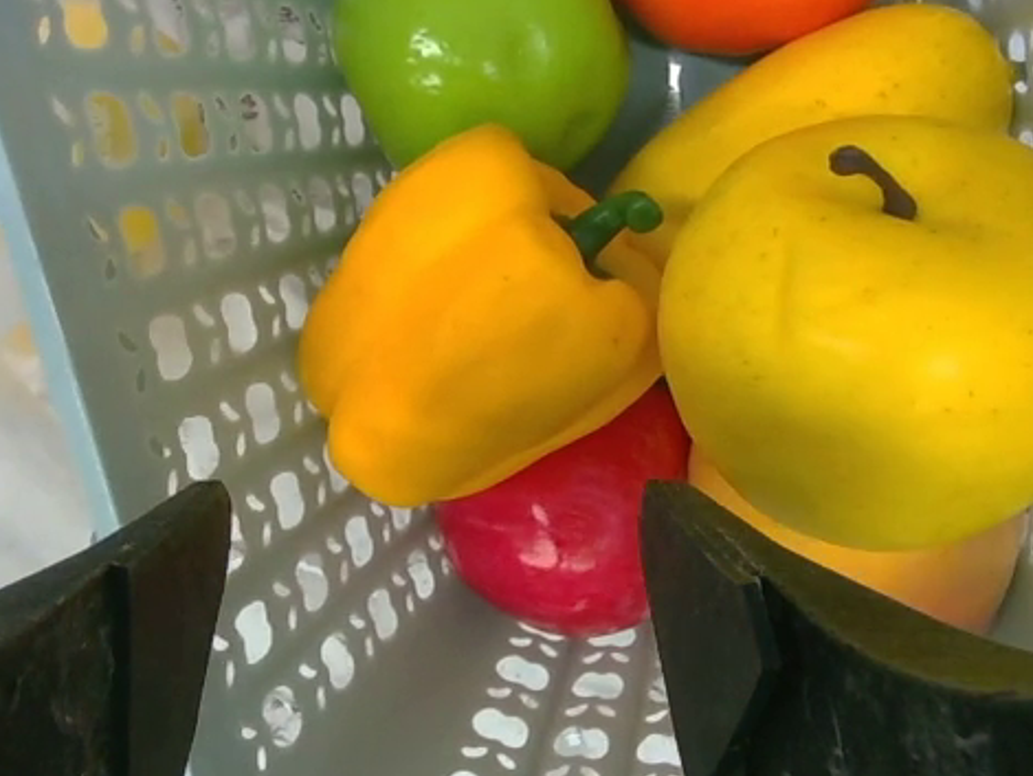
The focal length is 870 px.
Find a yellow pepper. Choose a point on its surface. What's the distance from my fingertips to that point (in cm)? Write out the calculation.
Where the fingertips would meet: pixel (434, 493), depth ≈ 14.9 cm
Yellow pepper: pixel (460, 328), depth ≈ 17.6 cm
Ahead = object depth − fingertip depth = 17.6 − 14.9 = 2.7 cm
Right of the fingertips ≈ 0.4 cm
Down from the fingertips ≈ -3.0 cm
Straight-line distance = √(ahead² + right² + down²) = √(2.7² + 0.4² + (-3.0)²) = 4.1 cm
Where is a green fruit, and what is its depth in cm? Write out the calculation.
Position in the image: (482, 20)
Edges: (335, 28), (625, 31)
Span in pixels = √((625 − 335)² + (31 − 28)²) = 290 px
True span ≈ 7.4 cm
Distance from the camera = focal length × true span / span in pixels = 870 × 7.4 / 290 = 22.2 cm
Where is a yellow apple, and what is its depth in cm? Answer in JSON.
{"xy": [889, 328], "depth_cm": 13.3}
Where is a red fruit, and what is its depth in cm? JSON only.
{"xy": [570, 526], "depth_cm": 23.0}
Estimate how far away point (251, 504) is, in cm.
19.8
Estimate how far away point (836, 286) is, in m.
0.14
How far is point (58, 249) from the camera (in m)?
0.15
